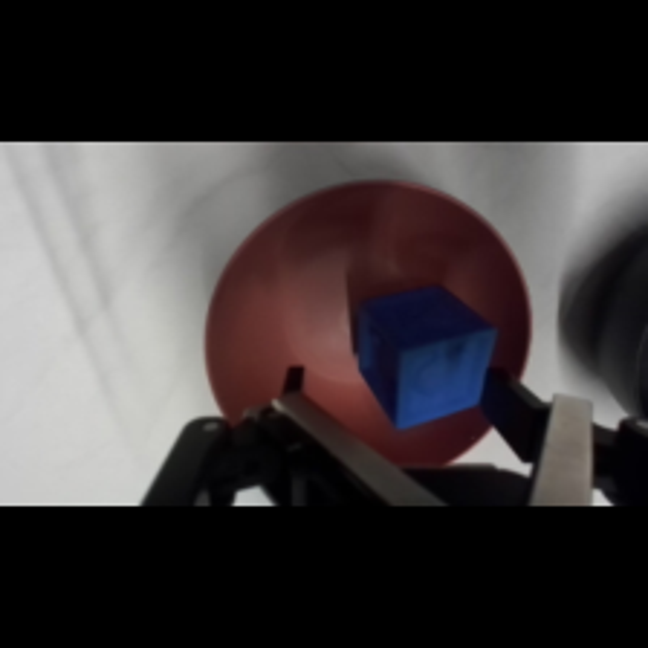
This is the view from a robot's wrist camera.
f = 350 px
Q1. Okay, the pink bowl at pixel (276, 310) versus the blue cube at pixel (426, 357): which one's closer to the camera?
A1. Of the pink bowl at pixel (276, 310) and the blue cube at pixel (426, 357), nearest the camera position is the blue cube.

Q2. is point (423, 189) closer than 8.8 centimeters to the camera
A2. No

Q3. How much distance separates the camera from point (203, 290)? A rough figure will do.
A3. Looking through the camera, point (203, 290) is about 23 centimeters away.

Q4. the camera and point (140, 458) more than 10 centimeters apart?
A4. Yes

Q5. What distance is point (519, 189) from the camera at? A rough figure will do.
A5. Point (519, 189) has a depth from the camera of 22 centimeters.

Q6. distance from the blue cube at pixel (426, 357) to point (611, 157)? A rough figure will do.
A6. From the blue cube at pixel (426, 357) to point (611, 157) it is 19 centimeters.

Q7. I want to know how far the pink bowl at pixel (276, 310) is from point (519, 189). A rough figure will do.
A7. Taking depth into account, the pink bowl at pixel (276, 310) and point (519, 189) are 17 centimeters apart.

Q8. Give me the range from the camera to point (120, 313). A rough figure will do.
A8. Measured from the camera, point (120, 313) is 23 centimeters away.

